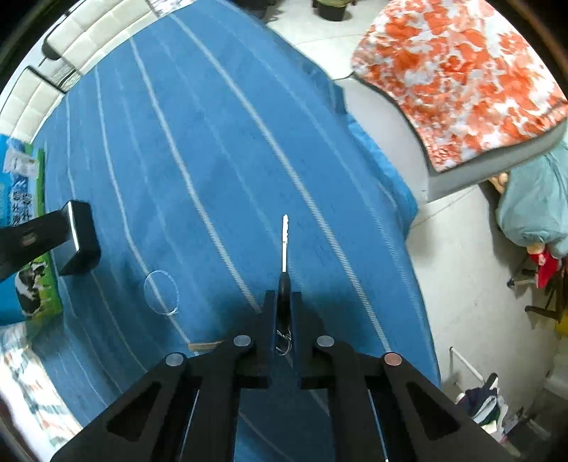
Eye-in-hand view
Input: is the spot at pixel (387, 152) closer than 200 mm to the camera
Answer yes or no.
Output: No.
Input: Which of these is closer to the viewer: the spot at pixel (423, 239) or the spot at pixel (366, 217)?
Output: That's the spot at pixel (366, 217).
Input: camera to the spot at pixel (102, 336) distance pls
Output: It's roughly 138 mm from the lens.
Input: Less than 220 mm between the lens and the spot at pixel (241, 203)? Answer yes or no.
Output: Yes.
Input: Camera distance of the spot at pixel (140, 172)?
Output: Its depth is about 141 mm.
Input: Can you tell how far the spot at pixel (179, 341) is from the camera?
Output: Around 137 mm.
